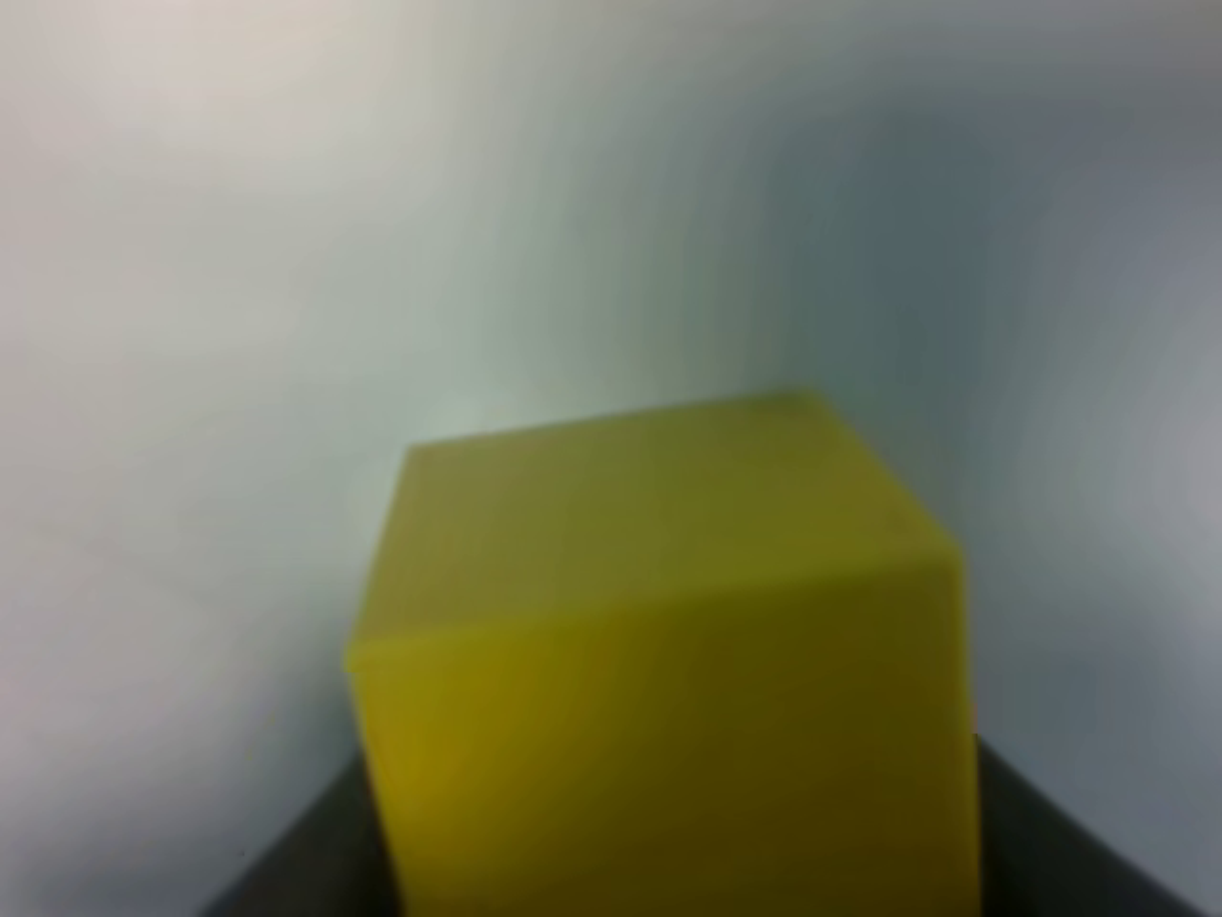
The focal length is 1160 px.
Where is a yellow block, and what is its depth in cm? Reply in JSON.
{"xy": [669, 652], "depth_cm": 7.8}
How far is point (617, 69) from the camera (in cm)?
10.4
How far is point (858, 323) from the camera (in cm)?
11.4
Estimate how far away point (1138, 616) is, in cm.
12.7
